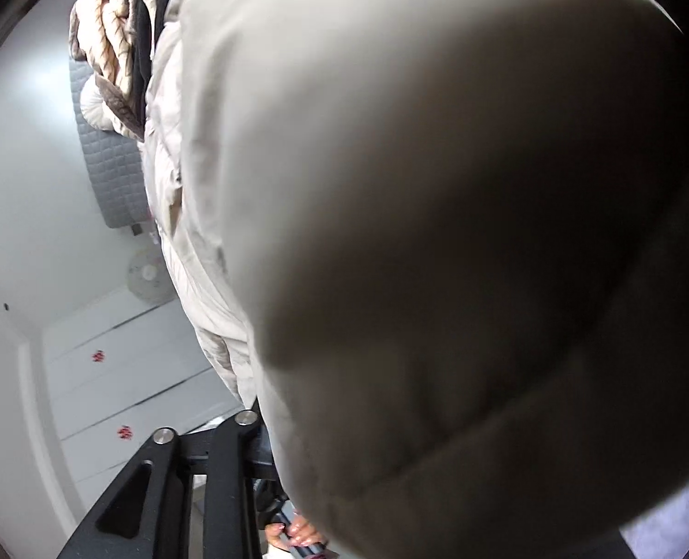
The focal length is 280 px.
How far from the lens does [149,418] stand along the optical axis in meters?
1.503

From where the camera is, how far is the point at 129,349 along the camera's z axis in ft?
5.467

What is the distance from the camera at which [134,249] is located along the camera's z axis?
70.26 inches

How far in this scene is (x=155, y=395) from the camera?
160.3 cm

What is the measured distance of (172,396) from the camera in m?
1.658

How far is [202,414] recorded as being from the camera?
169.1 cm

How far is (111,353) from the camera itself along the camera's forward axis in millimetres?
1585

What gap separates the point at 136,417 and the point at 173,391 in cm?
38.6

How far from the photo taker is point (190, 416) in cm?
164.5

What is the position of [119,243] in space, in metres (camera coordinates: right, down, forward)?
(-1.770, -0.307, 1.699)

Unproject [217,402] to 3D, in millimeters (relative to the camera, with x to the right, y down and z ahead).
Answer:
(-929, 885, 1777)

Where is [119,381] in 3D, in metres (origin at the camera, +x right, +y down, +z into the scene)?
(-1.690, 0.735, 1.522)

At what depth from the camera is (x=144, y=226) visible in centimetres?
180.8
